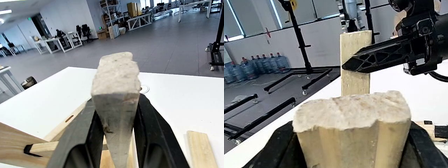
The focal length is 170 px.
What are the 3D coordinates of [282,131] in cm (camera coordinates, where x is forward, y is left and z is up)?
(7.1, 2.1, -1.9)

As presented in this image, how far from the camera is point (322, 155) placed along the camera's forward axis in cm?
6.6

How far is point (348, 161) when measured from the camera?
0.213 ft

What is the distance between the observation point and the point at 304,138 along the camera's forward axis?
0.064 metres

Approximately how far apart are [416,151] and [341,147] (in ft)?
0.090

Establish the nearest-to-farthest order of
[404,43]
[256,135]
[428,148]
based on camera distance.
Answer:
[428,148] → [404,43] → [256,135]

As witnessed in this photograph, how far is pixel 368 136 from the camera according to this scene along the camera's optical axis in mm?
60

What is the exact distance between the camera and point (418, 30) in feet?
0.543

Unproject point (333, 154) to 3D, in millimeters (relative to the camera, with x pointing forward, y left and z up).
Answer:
(64, 1, -27)

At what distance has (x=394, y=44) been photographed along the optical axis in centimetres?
17.6

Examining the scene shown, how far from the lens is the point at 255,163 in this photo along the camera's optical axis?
0.192ft

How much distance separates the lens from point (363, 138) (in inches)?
2.38

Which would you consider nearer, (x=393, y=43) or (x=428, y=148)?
(x=428, y=148)

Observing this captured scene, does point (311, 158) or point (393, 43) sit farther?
point (393, 43)

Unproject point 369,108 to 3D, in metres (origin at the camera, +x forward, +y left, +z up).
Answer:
(0.067, -0.013, -0.010)

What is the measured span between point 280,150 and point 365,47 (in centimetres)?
14.9

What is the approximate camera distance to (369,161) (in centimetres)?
6.5

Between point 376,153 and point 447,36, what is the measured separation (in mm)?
164

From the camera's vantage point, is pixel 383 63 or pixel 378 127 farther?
pixel 383 63

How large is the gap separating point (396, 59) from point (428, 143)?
0.420 feet

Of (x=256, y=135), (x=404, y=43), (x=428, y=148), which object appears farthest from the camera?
(x=256, y=135)

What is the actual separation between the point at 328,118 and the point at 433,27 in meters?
0.155

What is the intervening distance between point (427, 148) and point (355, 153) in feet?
0.086
